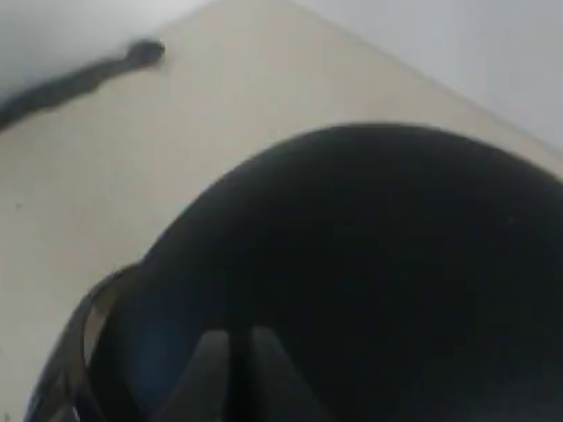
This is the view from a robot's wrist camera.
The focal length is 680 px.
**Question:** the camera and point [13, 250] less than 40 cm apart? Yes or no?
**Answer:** No

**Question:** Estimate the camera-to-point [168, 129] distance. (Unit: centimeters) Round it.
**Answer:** 88 cm

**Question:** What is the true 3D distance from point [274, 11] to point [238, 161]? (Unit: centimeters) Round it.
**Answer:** 33 cm

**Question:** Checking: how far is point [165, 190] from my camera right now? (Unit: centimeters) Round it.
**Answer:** 80 cm

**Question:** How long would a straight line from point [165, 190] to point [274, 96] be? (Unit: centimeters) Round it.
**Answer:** 20 cm

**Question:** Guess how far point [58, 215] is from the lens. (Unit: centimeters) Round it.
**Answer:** 80 cm

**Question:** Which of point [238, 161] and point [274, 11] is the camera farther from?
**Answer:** Point [274, 11]

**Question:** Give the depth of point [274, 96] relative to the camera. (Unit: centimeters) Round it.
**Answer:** 89 cm

